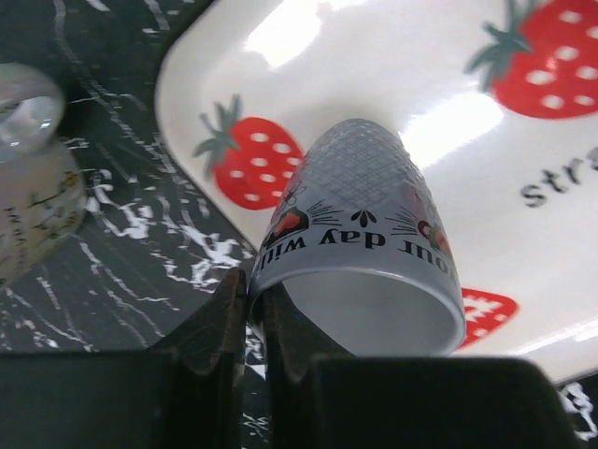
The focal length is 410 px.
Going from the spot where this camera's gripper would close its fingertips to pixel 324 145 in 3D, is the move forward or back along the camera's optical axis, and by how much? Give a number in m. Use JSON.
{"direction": "forward", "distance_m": 0.019}

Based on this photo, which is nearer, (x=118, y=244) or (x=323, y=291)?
(x=323, y=291)

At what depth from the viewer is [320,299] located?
0.511 ft

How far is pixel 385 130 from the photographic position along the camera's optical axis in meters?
0.189

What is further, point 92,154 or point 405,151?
point 92,154

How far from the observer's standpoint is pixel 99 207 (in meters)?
0.230

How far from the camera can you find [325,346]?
0.083 m

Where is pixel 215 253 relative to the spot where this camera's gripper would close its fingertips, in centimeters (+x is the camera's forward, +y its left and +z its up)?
(8.8, 3.3, 0.2)

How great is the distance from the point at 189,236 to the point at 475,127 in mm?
158

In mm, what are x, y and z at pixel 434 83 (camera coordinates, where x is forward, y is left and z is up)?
(183, -59, 61)

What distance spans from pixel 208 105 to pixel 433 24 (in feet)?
0.341

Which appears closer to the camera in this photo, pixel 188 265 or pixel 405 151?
pixel 405 151

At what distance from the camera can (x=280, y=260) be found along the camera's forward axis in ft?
0.388

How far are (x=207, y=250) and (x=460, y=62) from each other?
15.9cm

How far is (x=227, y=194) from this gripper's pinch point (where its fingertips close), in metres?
0.071

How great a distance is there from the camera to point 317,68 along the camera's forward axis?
18.3 centimetres

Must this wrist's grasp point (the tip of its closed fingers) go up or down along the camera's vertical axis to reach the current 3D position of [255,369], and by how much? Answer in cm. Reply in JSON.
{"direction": "down", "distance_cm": 8.1}

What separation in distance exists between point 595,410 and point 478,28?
236mm

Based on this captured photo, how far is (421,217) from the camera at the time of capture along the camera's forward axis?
0.424ft

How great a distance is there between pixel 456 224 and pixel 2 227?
0.700ft

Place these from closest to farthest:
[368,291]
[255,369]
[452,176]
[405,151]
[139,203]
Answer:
[368,291], [405,151], [452,176], [139,203], [255,369]

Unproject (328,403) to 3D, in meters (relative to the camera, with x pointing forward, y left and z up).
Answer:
(0.032, -0.002, -0.014)

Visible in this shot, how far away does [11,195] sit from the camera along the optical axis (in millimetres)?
171

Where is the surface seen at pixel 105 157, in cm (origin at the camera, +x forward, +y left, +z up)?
(21.6, 10.8, 3.7)

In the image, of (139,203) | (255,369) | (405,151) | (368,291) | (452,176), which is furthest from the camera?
(255,369)

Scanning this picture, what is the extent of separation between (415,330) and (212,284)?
0.459ft

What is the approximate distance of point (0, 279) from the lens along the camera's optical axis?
0.559ft
